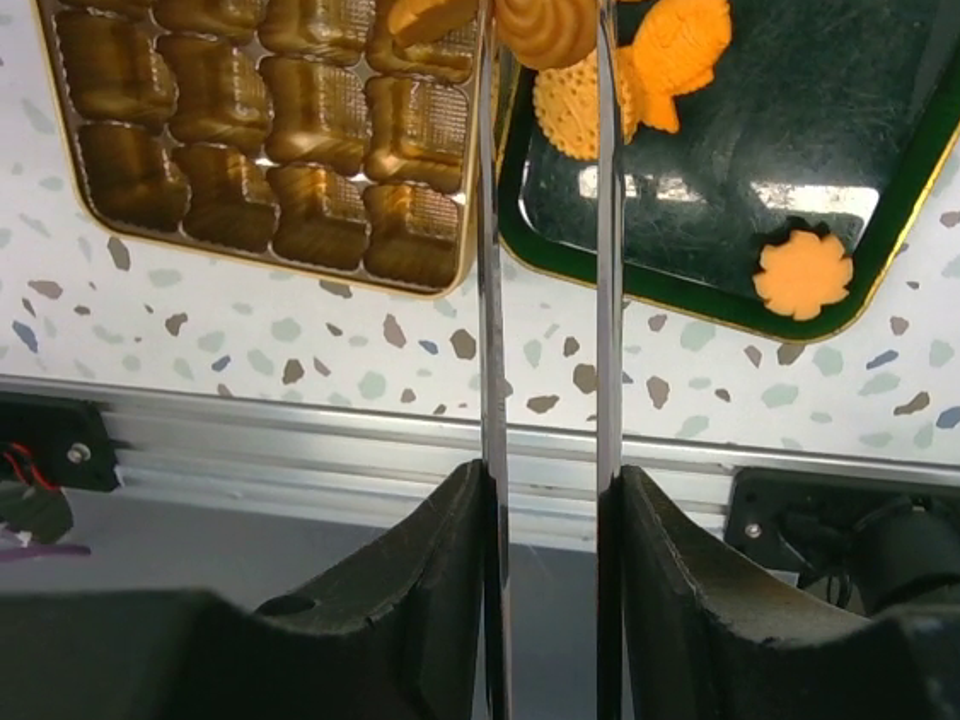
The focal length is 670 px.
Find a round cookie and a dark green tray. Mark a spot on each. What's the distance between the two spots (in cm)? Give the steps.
Round cookie: pixel (566, 92), depth ≈ 28.3 cm
Dark green tray: pixel (824, 127), depth ≈ 29.3 cm
Offset in the image plane ≈ 11.4 cm
Depth offset = 29.3 - 28.3 = 1.0 cm
Distance = sqrt(offset in the image plane^2 + depth offset^2) = sqrt(11.4^2 + 1.0^2) = 11.4 cm
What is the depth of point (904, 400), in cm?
35.6
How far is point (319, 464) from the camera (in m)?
0.433
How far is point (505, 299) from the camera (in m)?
0.358
